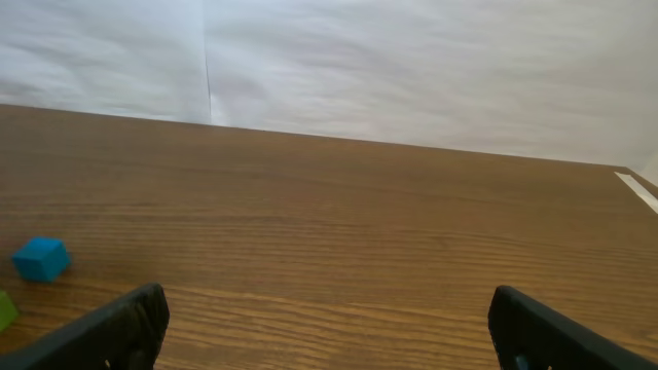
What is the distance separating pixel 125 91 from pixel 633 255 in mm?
818

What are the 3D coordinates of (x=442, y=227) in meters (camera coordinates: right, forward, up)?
(0.146, 0.425, -0.049)

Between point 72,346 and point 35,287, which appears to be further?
point 35,287

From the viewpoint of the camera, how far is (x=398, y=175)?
537mm

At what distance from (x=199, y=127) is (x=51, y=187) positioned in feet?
0.84

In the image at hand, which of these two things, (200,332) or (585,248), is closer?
(200,332)

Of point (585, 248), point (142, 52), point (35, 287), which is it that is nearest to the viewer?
point (35, 287)

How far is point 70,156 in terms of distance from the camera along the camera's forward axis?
0.49m

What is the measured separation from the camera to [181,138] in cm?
57.9

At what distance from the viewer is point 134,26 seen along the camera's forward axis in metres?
0.55

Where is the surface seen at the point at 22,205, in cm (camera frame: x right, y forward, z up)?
(-35.7, 39.1, -1.9)

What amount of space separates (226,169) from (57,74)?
39.4 cm

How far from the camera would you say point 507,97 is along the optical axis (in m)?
0.59

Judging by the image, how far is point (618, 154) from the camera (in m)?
0.65

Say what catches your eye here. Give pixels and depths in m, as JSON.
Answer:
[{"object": "pale wall", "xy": [412, 71], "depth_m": 0.571}, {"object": "blue cube", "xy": [41, 258], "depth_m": 0.291}]

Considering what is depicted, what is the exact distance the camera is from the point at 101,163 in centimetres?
48.3

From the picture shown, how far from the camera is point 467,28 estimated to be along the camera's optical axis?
1.746ft

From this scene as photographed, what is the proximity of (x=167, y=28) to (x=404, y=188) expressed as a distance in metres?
0.47
